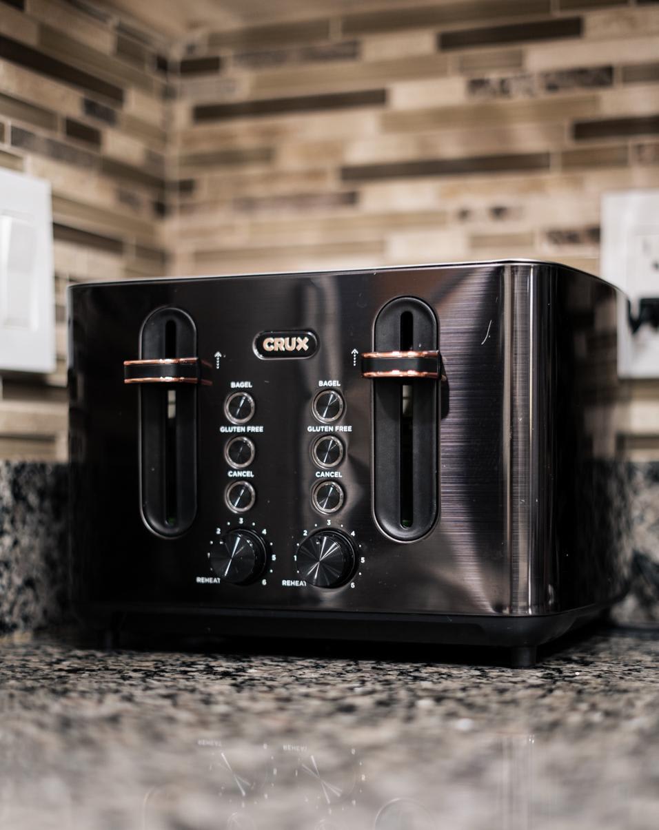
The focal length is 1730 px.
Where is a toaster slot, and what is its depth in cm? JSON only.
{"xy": [405, 418], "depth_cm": 96.1}
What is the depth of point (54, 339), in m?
1.12
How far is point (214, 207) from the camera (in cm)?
128.3
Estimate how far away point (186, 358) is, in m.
0.99
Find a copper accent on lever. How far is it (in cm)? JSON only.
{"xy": [165, 371], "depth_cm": 98.7}
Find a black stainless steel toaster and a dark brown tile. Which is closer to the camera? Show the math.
Black stainless steel toaster: at (347, 454), depth ≈ 96.5 cm
Dark brown tile: at (447, 166), depth ≈ 121.6 cm
Comparison: 96.5 < 121.6
Closer to the camera: black stainless steel toaster
